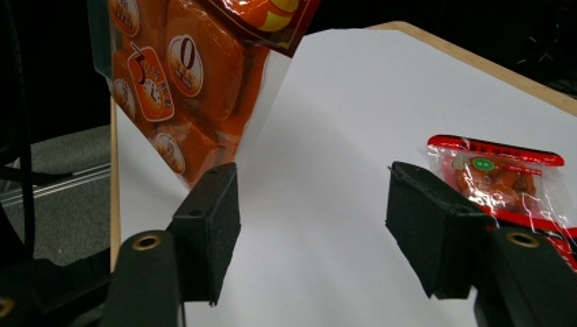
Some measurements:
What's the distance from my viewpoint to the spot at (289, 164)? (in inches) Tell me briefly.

Maybe 12.4 inches.

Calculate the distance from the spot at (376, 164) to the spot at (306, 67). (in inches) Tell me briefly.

Straight line: 9.0 inches.

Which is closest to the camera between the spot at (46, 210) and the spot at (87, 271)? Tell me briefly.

Closer: the spot at (87, 271)

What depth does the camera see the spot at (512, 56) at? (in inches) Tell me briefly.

54.4 inches, roughly.

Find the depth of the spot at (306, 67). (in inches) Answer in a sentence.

The spot at (306, 67) sits about 18.4 inches away.

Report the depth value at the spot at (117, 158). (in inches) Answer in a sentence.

It's 13.6 inches away.

